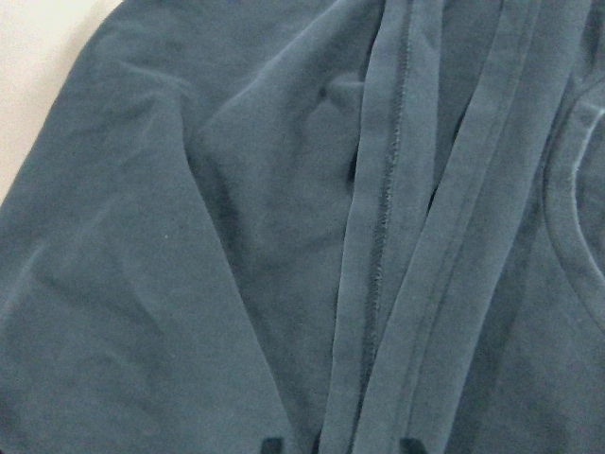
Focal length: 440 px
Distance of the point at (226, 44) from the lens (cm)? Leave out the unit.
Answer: 28.1
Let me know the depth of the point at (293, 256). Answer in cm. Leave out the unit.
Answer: 23.7
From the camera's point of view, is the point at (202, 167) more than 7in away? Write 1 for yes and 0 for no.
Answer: 1
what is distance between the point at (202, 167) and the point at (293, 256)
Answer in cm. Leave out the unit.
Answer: 7.4
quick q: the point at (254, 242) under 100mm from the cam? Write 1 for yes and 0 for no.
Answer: 0
